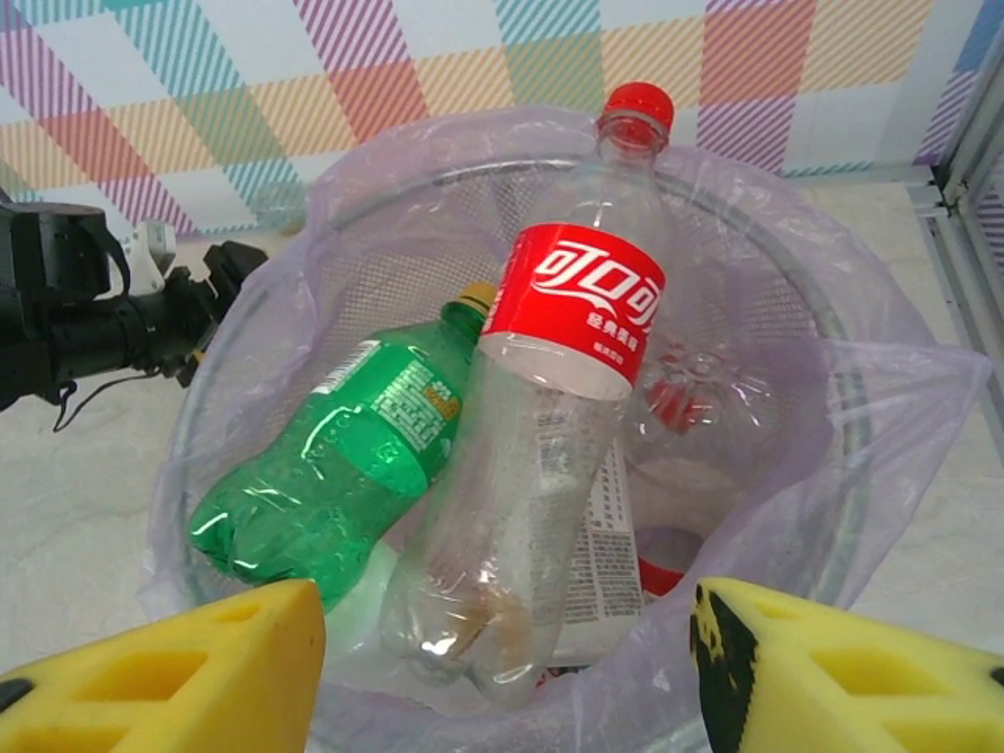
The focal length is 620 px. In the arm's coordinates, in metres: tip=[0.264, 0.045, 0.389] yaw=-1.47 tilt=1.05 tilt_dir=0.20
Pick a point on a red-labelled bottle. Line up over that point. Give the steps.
Red-labelled bottle: at (549, 408)
Where the gripper would land: (563, 692)
Error right in the picture ≈ 0.003 m
Error up in the picture ≈ 0.080 m
Picture right, in the arm's axes = (cos(yaw), sin(yaw)) = (cos(-1.47), sin(-1.47)) = (0.101, -0.995)
Picture up, in the arm's axes = (-sin(yaw), cos(yaw)) = (0.995, 0.101)
Move = error right × picture right + error up × picture up = 0.003 × (0.101, -0.995) + 0.080 × (0.995, 0.101) = (0.080, 0.005) m
Target = tip + move = (0.264, 0.045) + (0.080, 0.005) = (0.344, 0.050) m
Length of the move = √(0.080² + 0.005²) = 0.080 m
Lined up to begin with (within 0.02 m)? 0.080 ≥ 0.02, so no
